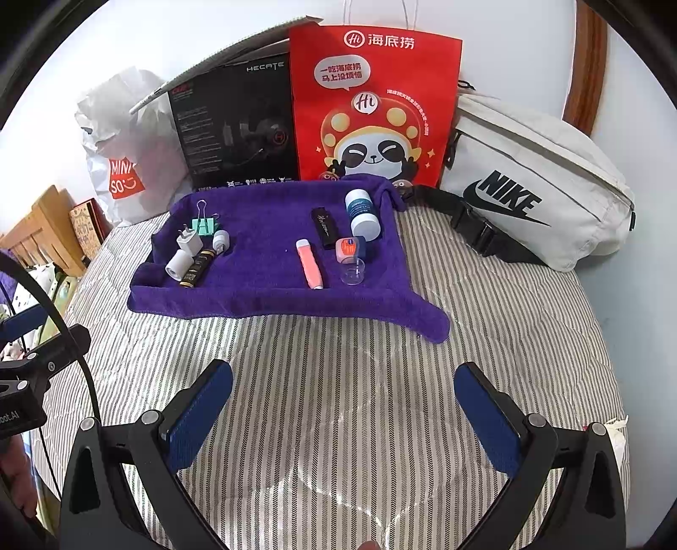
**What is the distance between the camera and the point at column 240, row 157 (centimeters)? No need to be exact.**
37

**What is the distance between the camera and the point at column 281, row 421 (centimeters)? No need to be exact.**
20

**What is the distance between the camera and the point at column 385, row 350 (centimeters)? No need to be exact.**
24

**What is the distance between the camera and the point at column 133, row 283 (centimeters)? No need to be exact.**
25

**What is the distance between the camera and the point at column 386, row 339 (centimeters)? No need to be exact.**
25

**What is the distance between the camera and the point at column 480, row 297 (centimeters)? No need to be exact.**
28

